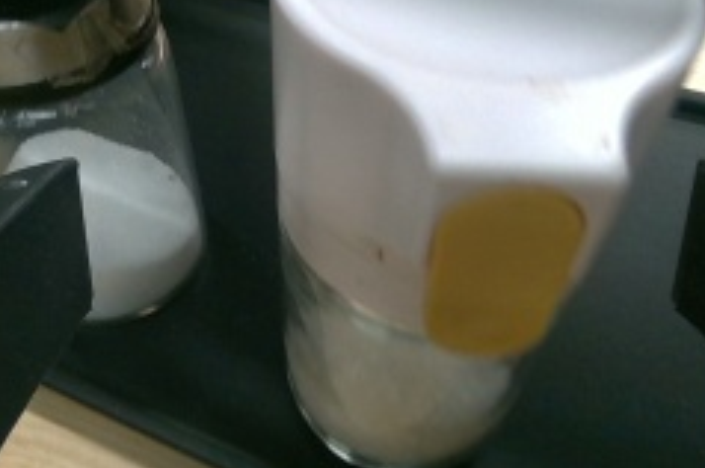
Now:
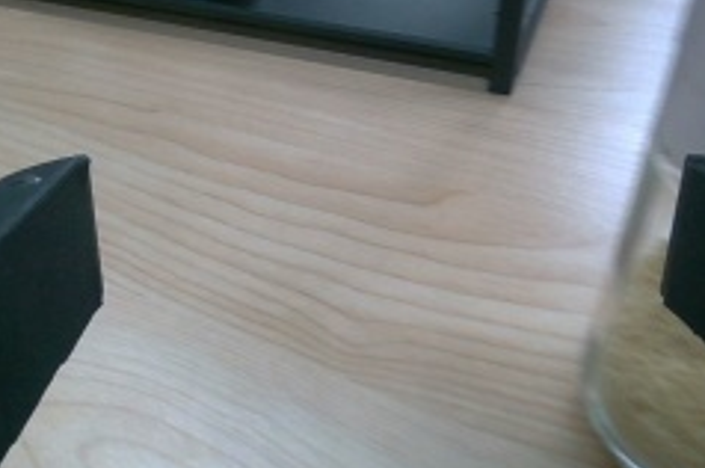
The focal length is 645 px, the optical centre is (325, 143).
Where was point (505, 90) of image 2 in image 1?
out of view
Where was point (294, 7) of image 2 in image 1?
out of view
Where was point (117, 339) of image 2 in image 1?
out of view
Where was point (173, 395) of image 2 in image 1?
out of view
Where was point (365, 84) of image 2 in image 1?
out of view
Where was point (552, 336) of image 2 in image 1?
out of view
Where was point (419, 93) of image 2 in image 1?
out of view
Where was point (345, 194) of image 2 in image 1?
out of view
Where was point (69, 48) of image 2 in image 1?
out of view
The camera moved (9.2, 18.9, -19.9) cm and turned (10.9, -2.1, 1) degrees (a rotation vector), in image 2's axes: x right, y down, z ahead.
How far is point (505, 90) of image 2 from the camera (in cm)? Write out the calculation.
In image 1: out of view, so can't triangulate
Depth ≈ 27.4 cm
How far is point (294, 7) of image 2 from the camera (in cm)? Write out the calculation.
In image 1: out of view, so can't triangulate
Depth ≈ 33.1 cm
